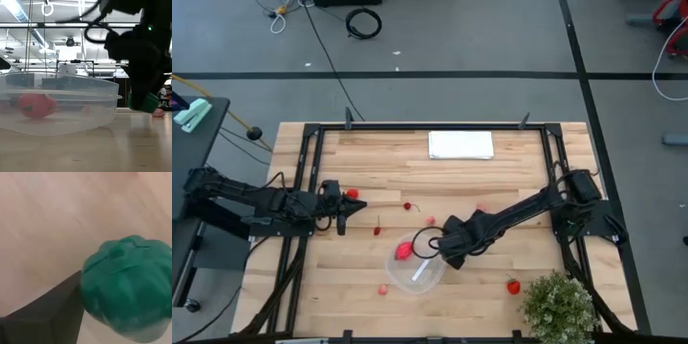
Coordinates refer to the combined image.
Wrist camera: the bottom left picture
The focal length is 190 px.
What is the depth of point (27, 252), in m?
0.124
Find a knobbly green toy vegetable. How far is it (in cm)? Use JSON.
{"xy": [131, 287], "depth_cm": 7.8}
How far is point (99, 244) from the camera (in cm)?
12.6
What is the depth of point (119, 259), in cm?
8.4
